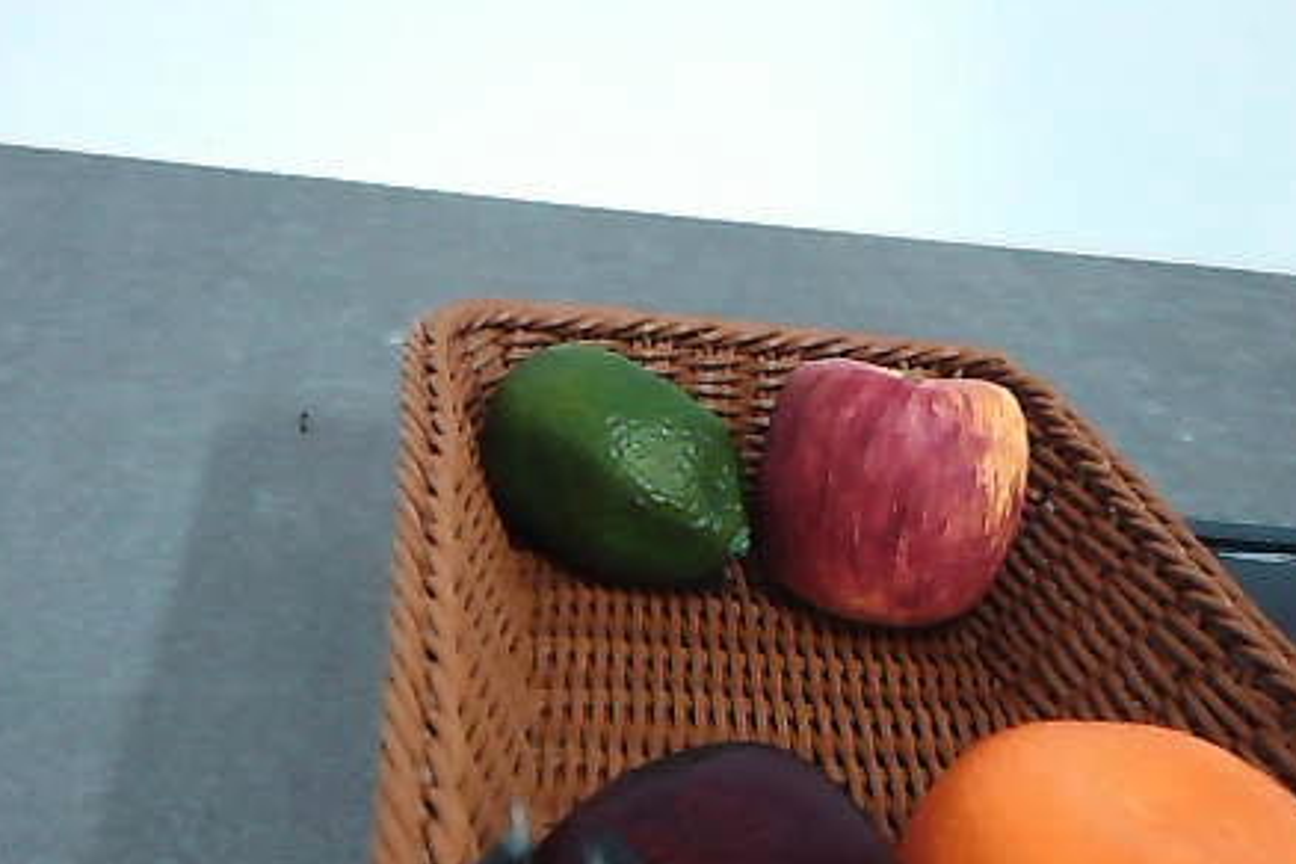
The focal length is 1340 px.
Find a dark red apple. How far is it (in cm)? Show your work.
Pixel: (892, 483)
Edges: (762, 475), (1019, 515)
Apparent size = sqrt((1019 - 762)^2 + (515 - 475)^2) = 260 px
Physical size ≈ 6.7 cm
Depth = focal length * physical size / apparent size = 1340 * 6.7 / 260 = 34.5 cm
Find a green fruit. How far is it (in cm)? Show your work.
Pixel: (613, 471)
Edges: (489, 404), (747, 541)
Apparent size = sqrt((747 - 489)^2 + (541 - 404)^2) = 292 px
Physical size ≈ 8.1 cm
Depth = focal length * physical size / apparent size = 1340 * 8.1 / 292 = 37.2 cm
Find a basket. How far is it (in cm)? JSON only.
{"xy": [542, 679], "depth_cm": 33.7}
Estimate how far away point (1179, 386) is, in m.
0.604
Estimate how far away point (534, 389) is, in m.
0.365
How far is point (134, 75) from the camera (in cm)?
66.3
